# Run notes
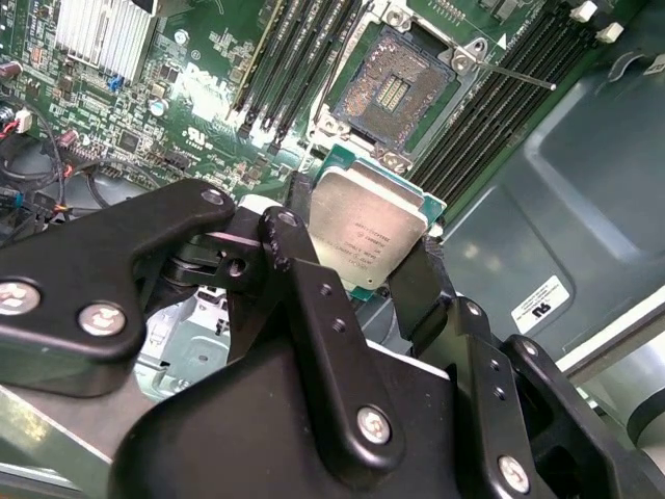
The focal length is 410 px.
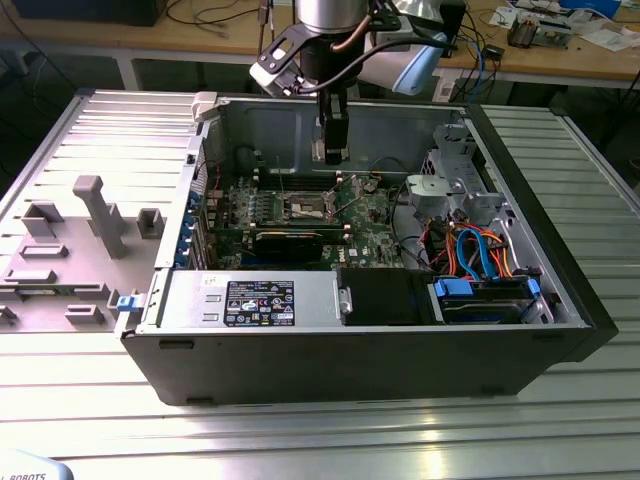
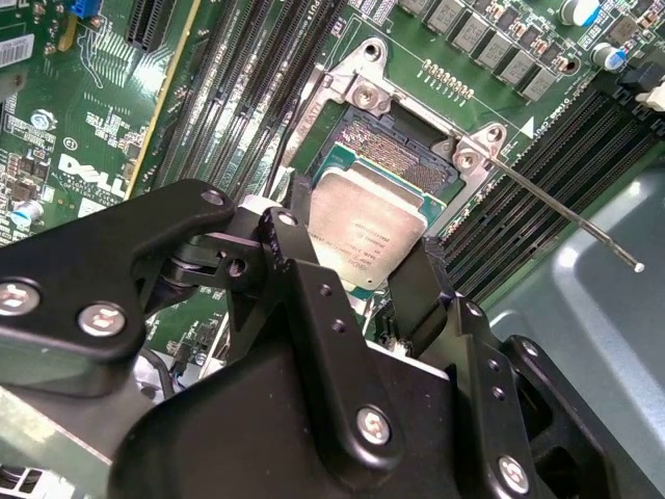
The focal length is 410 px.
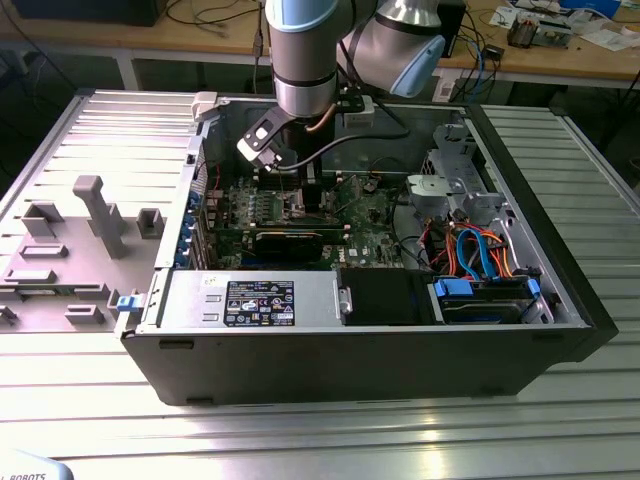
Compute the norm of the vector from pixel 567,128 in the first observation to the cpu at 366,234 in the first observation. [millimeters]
About 173 mm

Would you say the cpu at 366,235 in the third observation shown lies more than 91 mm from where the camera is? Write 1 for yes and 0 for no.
1

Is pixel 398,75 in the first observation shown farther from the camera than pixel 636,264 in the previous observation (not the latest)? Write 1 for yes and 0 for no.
1

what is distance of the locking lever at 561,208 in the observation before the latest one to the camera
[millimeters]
About 120 mm

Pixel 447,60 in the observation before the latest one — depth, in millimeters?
About 140 mm

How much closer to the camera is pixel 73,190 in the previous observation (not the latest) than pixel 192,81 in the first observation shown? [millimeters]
76 mm

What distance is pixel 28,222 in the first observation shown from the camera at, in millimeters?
About 242 mm

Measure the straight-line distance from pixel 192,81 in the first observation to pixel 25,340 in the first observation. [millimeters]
About 227 mm

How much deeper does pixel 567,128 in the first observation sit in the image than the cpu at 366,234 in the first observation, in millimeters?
About 95 mm

